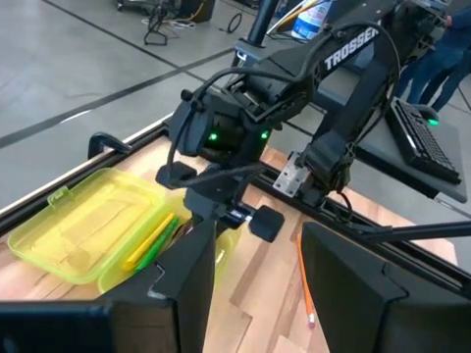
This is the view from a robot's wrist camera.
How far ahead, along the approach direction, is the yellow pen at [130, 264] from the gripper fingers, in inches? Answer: 11.6
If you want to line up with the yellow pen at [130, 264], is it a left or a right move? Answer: left
